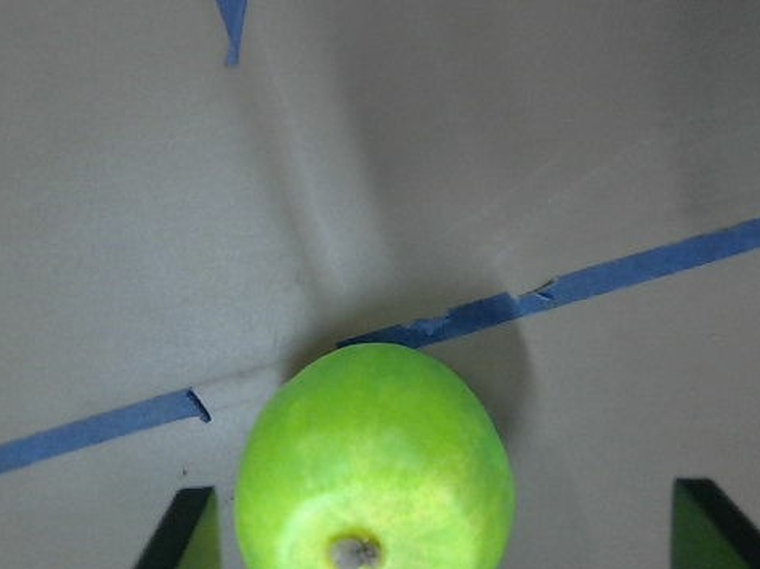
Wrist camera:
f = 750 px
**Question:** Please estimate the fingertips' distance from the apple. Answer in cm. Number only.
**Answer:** 3.2

